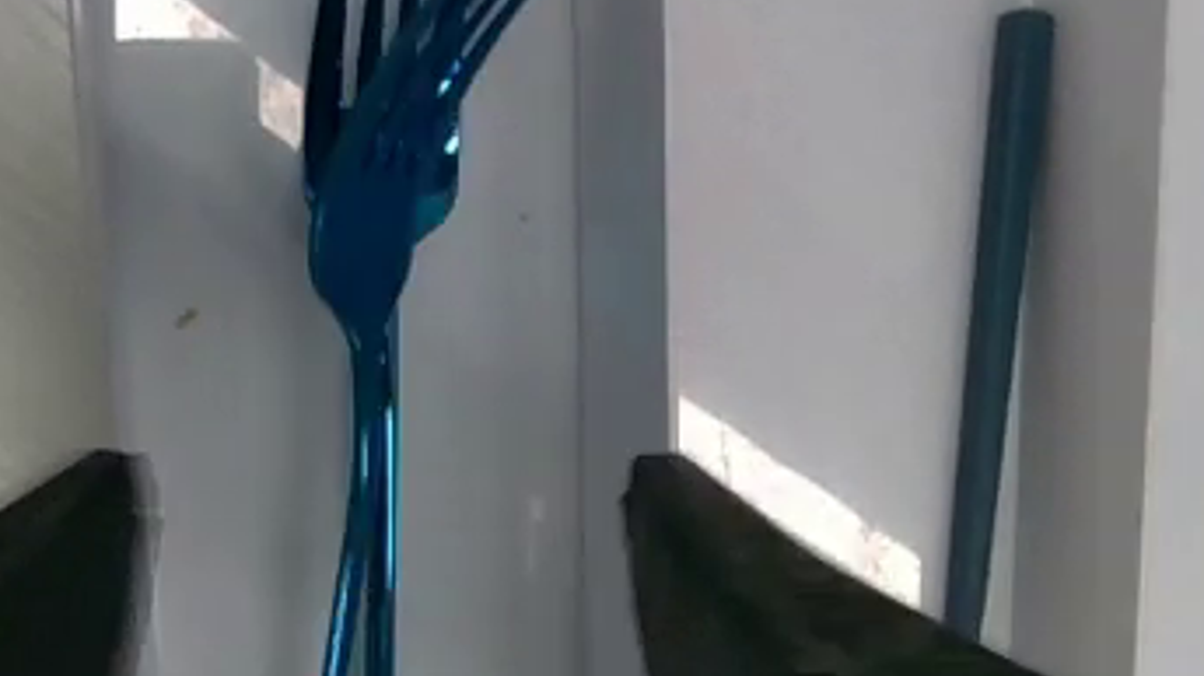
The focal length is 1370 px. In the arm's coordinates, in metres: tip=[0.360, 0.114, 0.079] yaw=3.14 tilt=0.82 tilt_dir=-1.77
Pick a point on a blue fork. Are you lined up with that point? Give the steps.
Blue fork: at (365, 229)
Going straight down, the gripper lands at: (309, 398)
Error right in the image ~ 0.008 m
Error up in the image ~ 0.026 m
Image right, in the arm's axes = (cos(yaw), sin(yaw)) = (cos(3.14), sin(3.14)) = (-1.000, 0.002)
Image up, in the arm's axes = (-sin(yaw), cos(yaw)) = (-0.002, -1.000)
Move = error right * image right + error up * image up = 0.008 * (-1.000, 0.002) + 0.026 * (-0.002, -1.000) = (-0.008, -0.026) m
Target = tip + move = (0.360, 0.114) + (-0.008, -0.026) = (0.352, 0.088) m
Length of the move = sqrt((-0.008)**2 + (-0.026)**2) = 0.027 m
Lined up (within 0.02 m)? 0.027 >= 0.02, so no
